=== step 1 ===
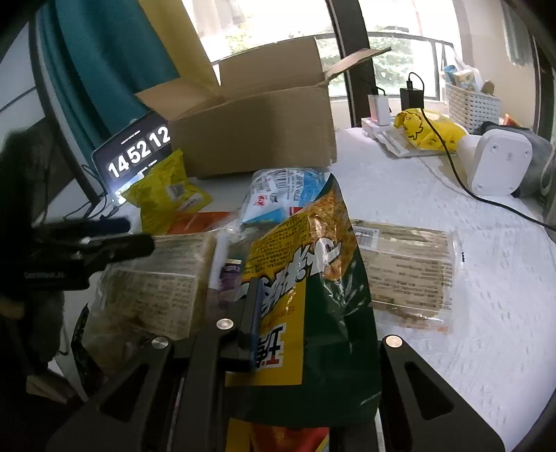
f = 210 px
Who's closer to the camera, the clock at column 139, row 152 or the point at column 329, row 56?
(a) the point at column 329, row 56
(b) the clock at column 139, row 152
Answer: (b)
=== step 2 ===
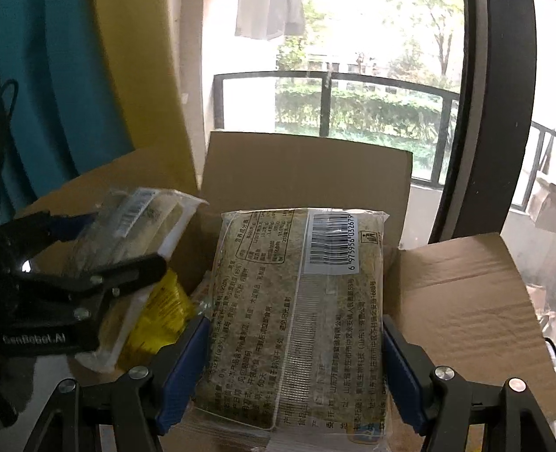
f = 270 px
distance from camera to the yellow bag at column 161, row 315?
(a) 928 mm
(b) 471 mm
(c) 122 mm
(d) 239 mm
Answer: (d)
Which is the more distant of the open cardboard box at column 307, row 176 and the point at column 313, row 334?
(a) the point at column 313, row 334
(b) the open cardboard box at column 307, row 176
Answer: (b)
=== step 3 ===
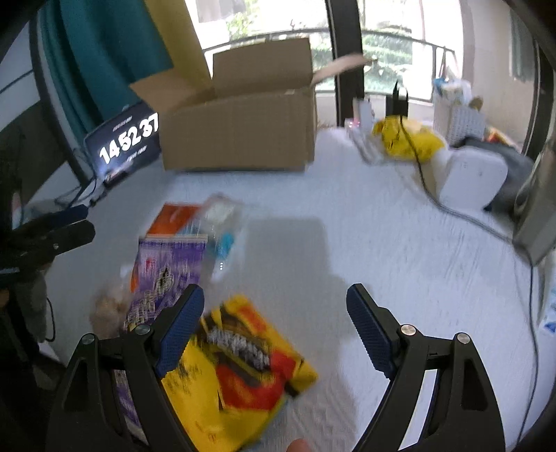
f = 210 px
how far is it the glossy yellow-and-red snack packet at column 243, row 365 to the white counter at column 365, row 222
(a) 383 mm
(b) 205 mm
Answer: (b)
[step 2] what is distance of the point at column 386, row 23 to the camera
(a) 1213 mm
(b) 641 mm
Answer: (a)
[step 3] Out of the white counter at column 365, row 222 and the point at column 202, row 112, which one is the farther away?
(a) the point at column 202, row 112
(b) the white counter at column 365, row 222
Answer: (a)
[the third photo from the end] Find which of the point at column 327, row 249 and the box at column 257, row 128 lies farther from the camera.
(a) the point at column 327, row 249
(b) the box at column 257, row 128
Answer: (b)
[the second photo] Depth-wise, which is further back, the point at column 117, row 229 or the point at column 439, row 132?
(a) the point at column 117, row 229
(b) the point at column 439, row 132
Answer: (b)
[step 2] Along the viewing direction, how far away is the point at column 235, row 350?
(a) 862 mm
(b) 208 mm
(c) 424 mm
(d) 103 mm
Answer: (d)
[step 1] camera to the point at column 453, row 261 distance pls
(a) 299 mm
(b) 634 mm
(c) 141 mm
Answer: (c)
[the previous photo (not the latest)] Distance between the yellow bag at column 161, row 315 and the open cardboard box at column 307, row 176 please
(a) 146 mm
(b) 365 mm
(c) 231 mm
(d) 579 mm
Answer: (c)
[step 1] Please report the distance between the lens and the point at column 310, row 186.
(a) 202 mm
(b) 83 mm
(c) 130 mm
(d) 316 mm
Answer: (a)
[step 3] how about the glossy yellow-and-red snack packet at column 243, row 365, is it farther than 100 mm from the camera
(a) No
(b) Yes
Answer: (b)
